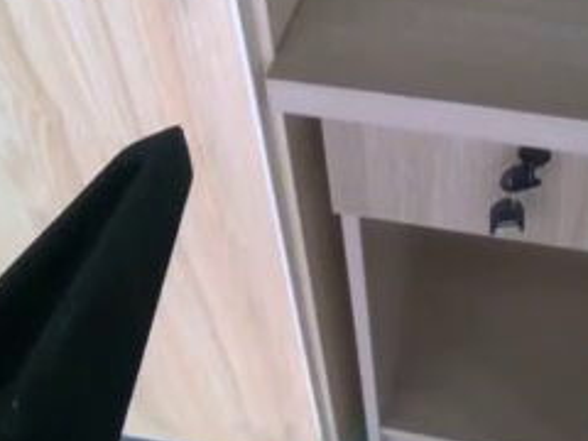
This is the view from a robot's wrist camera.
The camera sees point (x=285, y=260) at a depth of 0.678 metres.
The camera sees the key located at (x=510, y=187) at a depth of 0.512 metres.
The camera sees point (x=265, y=380) at a depth of 0.859 metres.
The camera sees point (x=488, y=412) at a depth of 0.975 metres.
The camera sees point (x=510, y=324) at a depth of 1.033 metres.
The camera sees point (x=8, y=162) at a depth of 0.669 metres.
Seen from the camera, point (x=545, y=427) lies at a depth of 0.953 metres.
